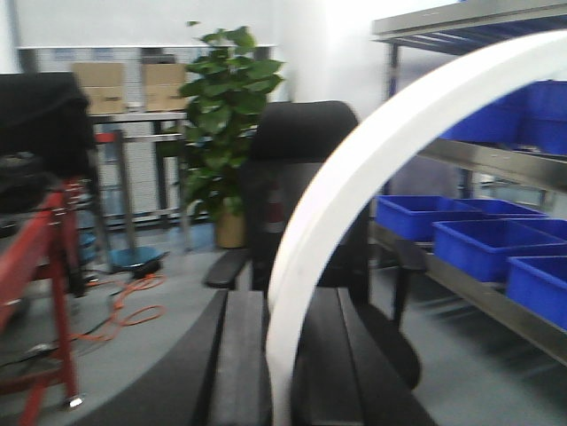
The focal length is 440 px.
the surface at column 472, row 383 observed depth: 1.7 metres
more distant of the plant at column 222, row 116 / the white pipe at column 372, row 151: the plant
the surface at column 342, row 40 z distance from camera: 2.4 metres
